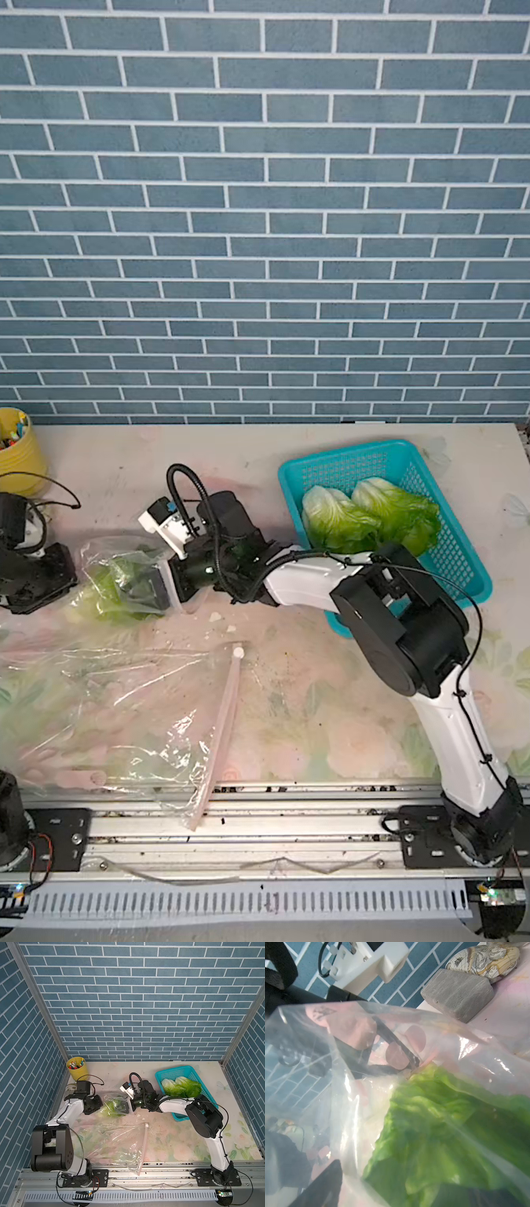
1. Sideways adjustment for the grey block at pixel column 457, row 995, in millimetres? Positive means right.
+98
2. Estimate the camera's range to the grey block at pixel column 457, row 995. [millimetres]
256
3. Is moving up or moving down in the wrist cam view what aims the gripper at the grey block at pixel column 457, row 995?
up
